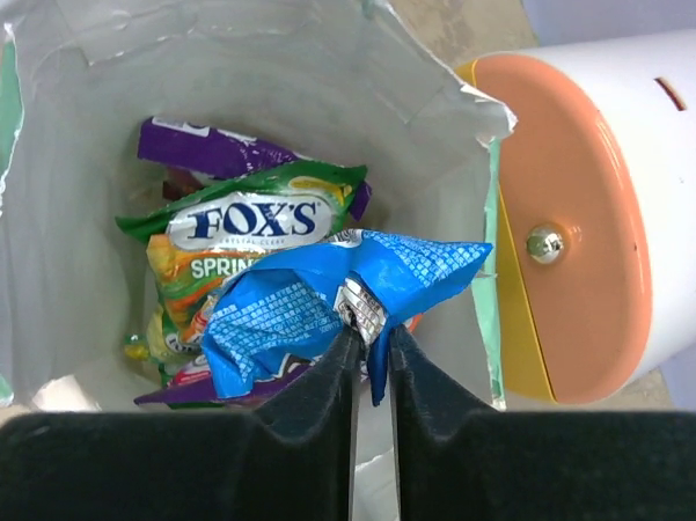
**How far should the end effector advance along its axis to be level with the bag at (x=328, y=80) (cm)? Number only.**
13.6

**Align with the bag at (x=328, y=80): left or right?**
left

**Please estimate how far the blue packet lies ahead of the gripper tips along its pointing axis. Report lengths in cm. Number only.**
0.8

